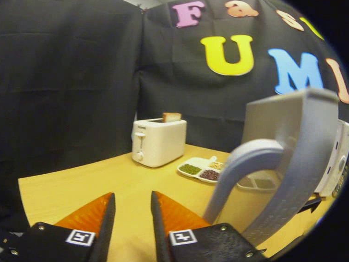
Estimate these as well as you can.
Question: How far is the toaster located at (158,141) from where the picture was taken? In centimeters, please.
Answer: 43.8

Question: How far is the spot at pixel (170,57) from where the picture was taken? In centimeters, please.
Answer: 79.2

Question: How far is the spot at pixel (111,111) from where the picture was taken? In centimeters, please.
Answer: 74.3

